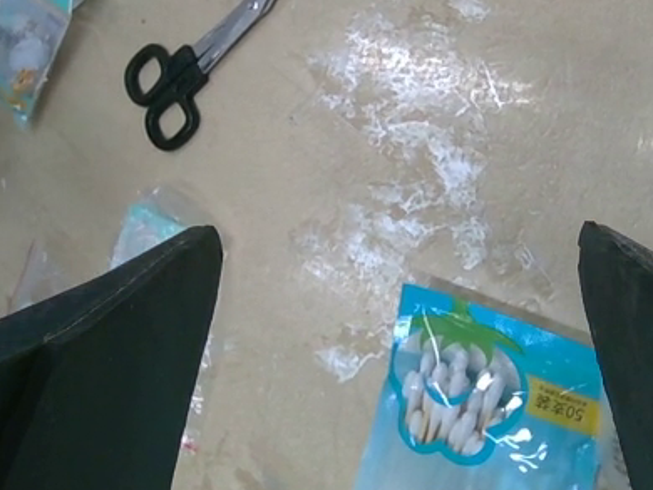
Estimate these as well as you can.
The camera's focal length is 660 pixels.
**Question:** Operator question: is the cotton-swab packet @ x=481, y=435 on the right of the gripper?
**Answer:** Yes.

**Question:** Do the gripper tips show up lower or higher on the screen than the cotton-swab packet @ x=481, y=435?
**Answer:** Higher.

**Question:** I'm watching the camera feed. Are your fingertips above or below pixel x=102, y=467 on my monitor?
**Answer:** Above.

